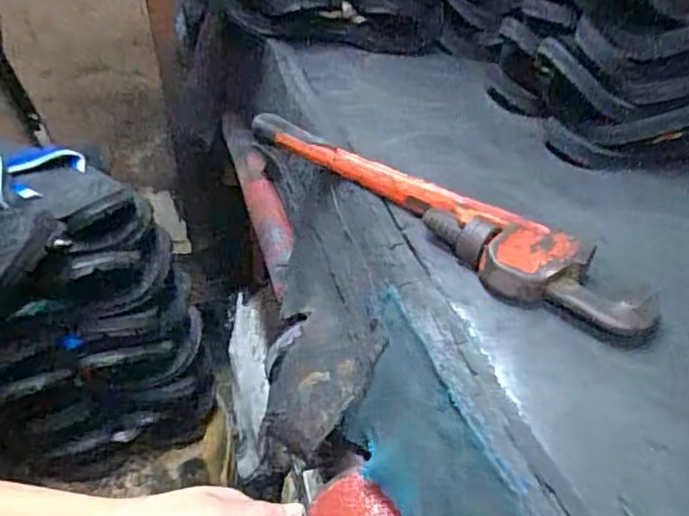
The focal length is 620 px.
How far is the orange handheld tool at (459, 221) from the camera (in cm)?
44.9
